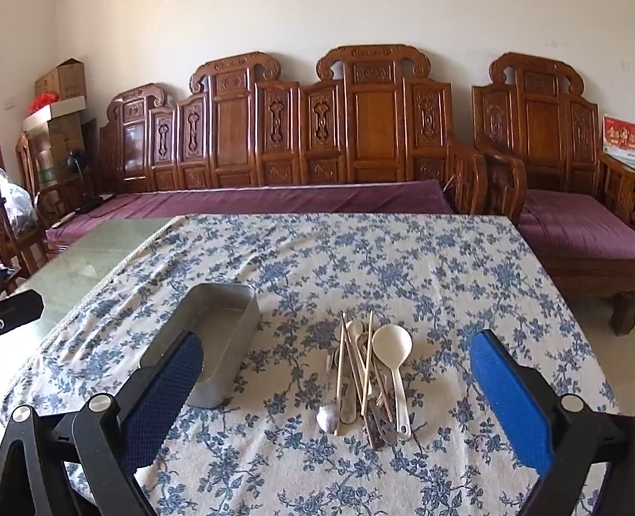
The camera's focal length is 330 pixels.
Let me know the depth of the white spoon at x=392, y=341. Measure in mm. Roughly is fine. Spell it out. four hundred thirty-seven millimetres
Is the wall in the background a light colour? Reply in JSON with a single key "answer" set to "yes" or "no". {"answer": "yes"}
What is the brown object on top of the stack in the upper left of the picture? It is a cardboard box.
How much distance lies between point x=441, y=132 and the white spoon at x=392, y=341, point to point? Measure in mm. Roughly is fine. Spell it out. one thousand one hundred eighty millimetres
Work out whether point x=392, y=320 or point x=567, y=32 is the more distant one. point x=567, y=32
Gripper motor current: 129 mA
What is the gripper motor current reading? 129 mA
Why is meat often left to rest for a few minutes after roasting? Resting lets the juices settle back through the meat so it stays moist when cut.
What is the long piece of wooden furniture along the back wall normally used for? Sitting on
